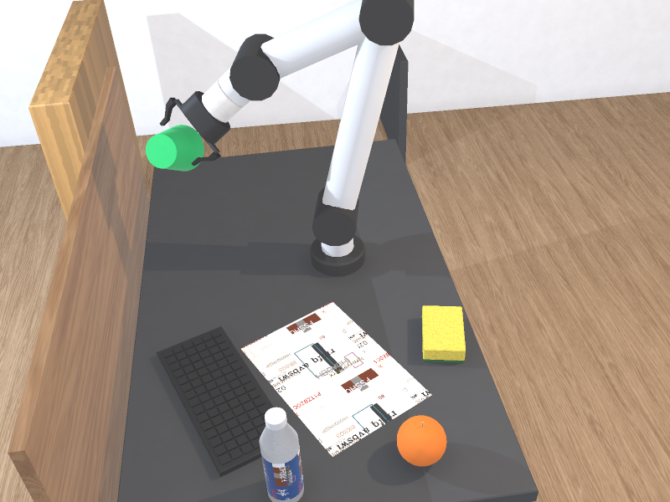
| straight-line distance the cup near x=175, y=148 to the sponge near x=443, y=335 | 0.6 metres |
| camera range to the sponge near x=443, y=335 | 1.3 metres |
| lens-to-cup near x=175, y=148 distance | 1.3 metres |
| depth difference (point x=642, y=44 farther than point x=572, y=358) | 1.1 metres |
| point x=249, y=432 depth value | 1.2 metres |
| measured distance point x=572, y=358 to the keyboard near x=219, y=397 | 1.3 metres |
| point x=470, y=365 observed depth | 1.3 metres |
| point x=372, y=345 vs point x=197, y=254 nearer | point x=372, y=345 |
